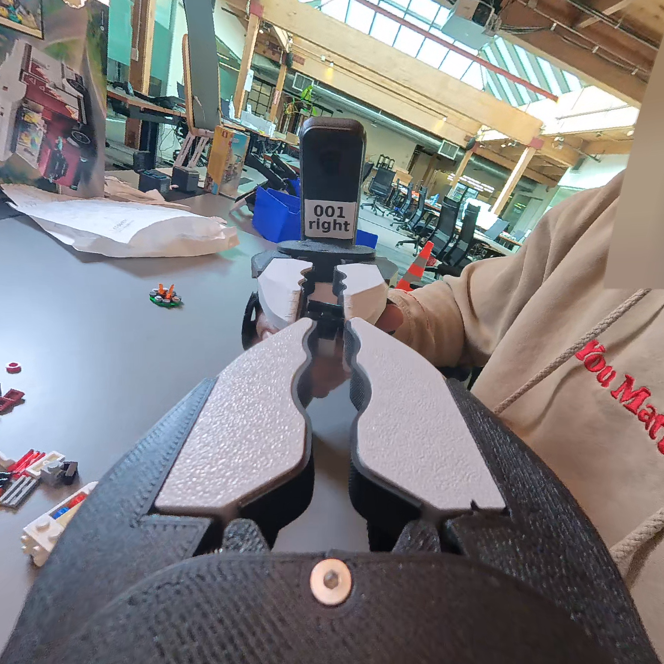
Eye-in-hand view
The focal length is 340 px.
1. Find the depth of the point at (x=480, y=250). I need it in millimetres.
~4000 mm.
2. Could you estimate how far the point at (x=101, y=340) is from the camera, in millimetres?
~301 mm.
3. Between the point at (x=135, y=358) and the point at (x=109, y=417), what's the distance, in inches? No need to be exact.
~3 in.
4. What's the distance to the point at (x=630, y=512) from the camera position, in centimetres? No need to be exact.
~18 cm.
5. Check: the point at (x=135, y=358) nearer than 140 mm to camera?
No.
